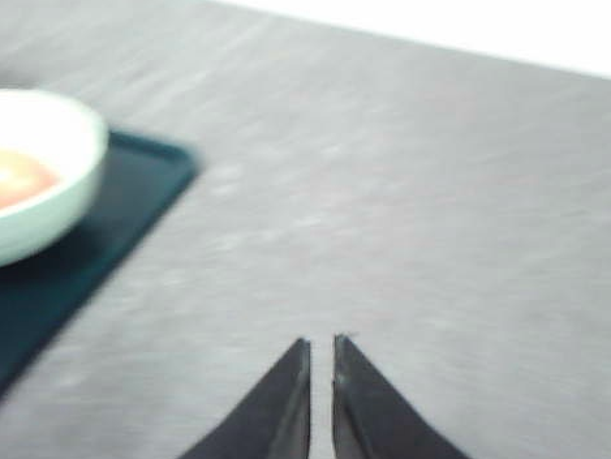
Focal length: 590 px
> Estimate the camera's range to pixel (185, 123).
It's roughly 483 millimetres from the lens.
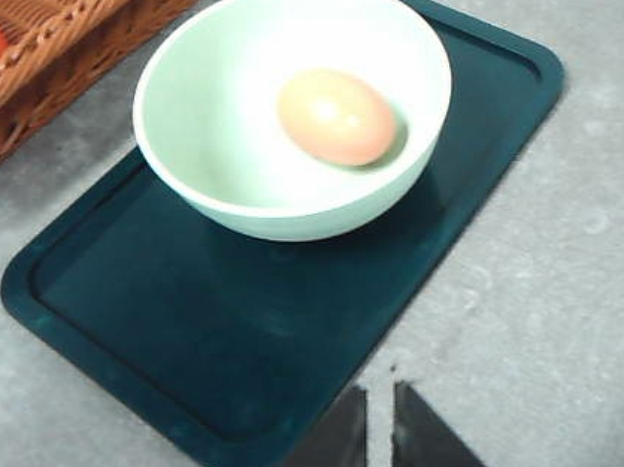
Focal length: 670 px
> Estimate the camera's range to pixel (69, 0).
It's roughly 430 millimetres from the lens.
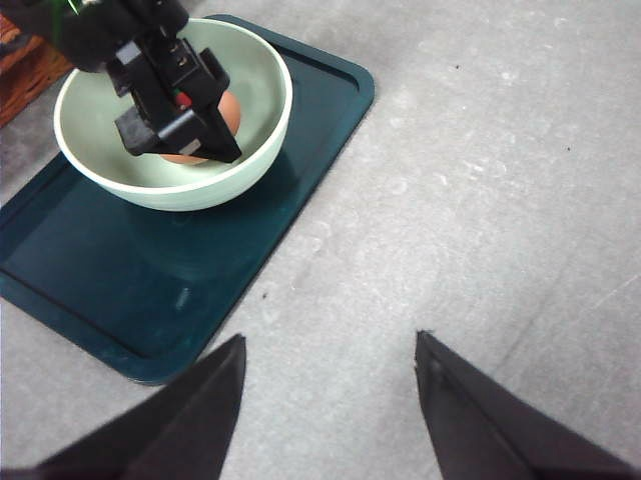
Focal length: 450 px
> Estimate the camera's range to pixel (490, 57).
It's roughly 369 millimetres from the lens.
